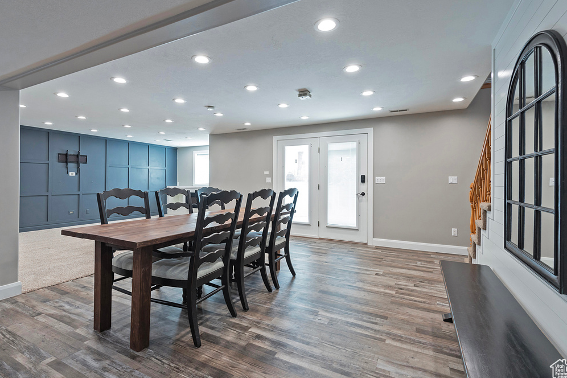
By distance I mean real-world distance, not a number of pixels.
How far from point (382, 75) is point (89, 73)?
9.89ft

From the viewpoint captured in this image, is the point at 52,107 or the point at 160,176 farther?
the point at 160,176

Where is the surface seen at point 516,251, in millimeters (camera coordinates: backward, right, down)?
(-1565, 1316, 351)

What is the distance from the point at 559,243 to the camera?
108cm

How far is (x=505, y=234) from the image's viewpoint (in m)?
1.76

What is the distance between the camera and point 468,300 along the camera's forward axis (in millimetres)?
1546

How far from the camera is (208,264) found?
206 centimetres

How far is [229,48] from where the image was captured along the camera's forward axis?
2307 mm

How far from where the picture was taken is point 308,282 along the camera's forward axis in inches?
119

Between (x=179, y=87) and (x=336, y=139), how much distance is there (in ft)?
9.40

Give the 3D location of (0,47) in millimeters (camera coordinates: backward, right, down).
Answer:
(-2042, -2084, -1042)

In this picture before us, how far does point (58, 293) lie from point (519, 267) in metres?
3.73

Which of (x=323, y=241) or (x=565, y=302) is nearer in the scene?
(x=565, y=302)

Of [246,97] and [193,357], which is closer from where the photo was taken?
[193,357]

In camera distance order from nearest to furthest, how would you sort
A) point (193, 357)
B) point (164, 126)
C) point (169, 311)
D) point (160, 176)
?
point (193, 357)
point (169, 311)
point (164, 126)
point (160, 176)

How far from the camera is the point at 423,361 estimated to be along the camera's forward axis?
170 cm

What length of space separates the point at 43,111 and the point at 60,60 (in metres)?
3.17

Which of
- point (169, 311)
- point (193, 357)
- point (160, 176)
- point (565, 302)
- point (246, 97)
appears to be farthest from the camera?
point (160, 176)

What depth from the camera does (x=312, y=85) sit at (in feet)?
10.4

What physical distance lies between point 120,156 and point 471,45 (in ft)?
26.8

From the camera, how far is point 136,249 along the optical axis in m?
1.71

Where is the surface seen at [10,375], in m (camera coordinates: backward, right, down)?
(-1.54, -1.52, 1.04)

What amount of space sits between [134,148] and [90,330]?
7052mm
